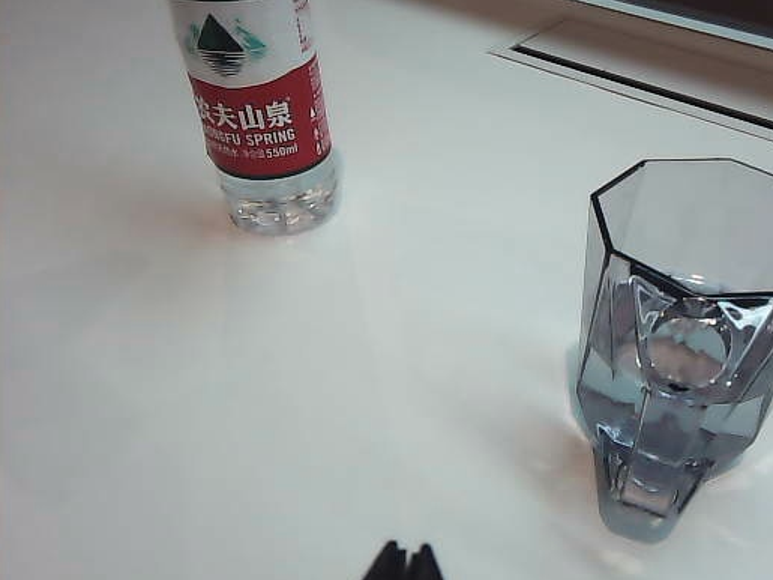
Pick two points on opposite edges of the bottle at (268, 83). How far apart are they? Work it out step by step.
True size: about 6.1 cm
Edges: (194, 96), (318, 75)
Size in the image = sqrt((318 - 194)^2 + (96 - 75)^2) = 126 px
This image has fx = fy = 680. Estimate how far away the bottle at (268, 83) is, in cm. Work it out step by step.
Depth = focal length * true size / size in the image = 680 * 6.1 / 126 = 32.9 cm
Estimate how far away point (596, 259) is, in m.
0.227
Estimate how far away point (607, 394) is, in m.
0.244
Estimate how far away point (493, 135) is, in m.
0.476
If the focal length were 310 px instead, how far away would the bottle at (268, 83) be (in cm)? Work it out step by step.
Depth = focal length * true size / size in the image = 310 * 6.1 / 126 = 15.0 cm
